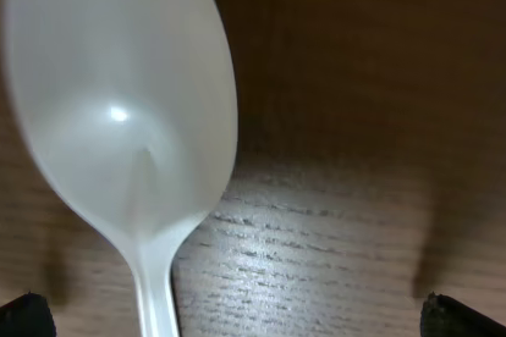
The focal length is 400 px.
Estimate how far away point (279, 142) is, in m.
0.08
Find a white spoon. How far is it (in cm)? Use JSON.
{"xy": [115, 49], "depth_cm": 7.1}
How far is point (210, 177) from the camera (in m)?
0.08
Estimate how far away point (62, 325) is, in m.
0.10
